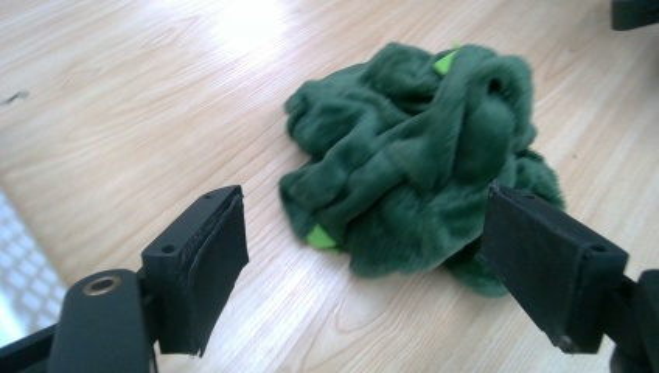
farther object (the spot at (476,53) | the spot at (75,143)) - The spot at (75,143).
farther object (the plush at pixel (412,177) | the spot at (291,78)) - The spot at (291,78).
farther object (the spot at (324,289) | the spot at (168,334)) - The spot at (324,289).
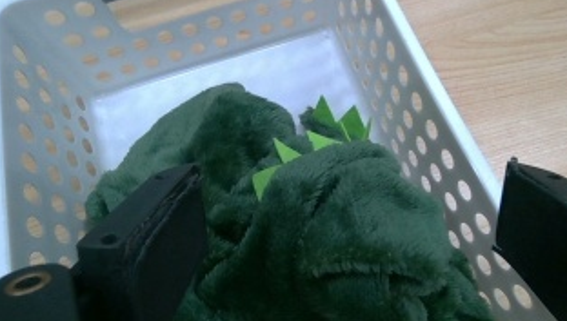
farther object (the white perforated basket at pixel (44,127) | the dark green plush toy at pixel (335,245)) - The white perforated basket.
farther object (the spot at (197,156) | the spot at (335,307)) - The spot at (197,156).
farther object (the spot at (193,216) | the spot at (188,15)) - The spot at (188,15).
